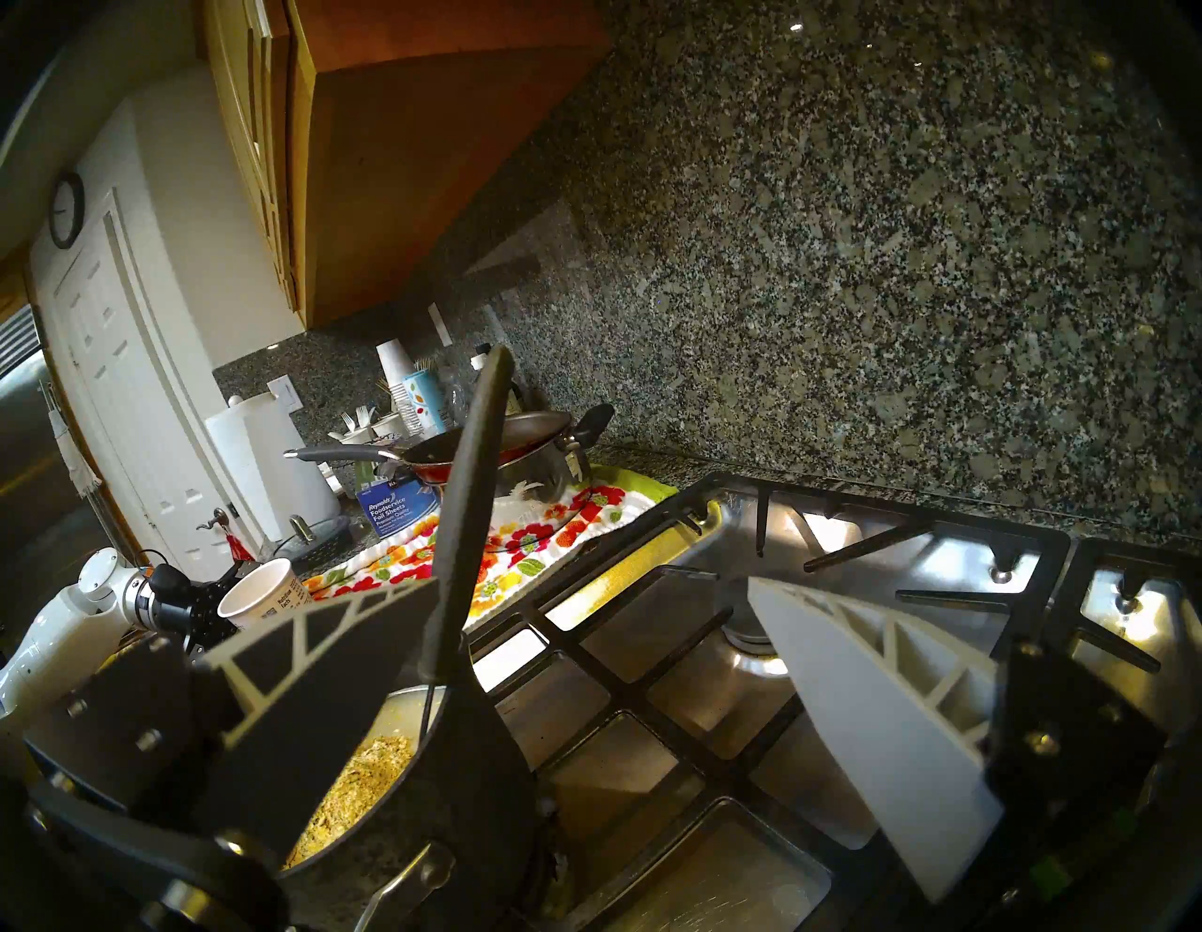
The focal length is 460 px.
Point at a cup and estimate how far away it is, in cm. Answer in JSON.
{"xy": [269, 597], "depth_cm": 40.5}
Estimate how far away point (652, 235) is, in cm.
47.2
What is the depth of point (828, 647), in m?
0.08
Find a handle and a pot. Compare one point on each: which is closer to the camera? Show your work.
Handle: pixel (469, 493), depth ≈ 15.6 cm
Pot: pixel (544, 470), depth ≈ 51.4 cm
Comparison: 15.6 < 51.4
Closer to the camera: handle
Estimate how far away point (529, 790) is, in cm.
20.2
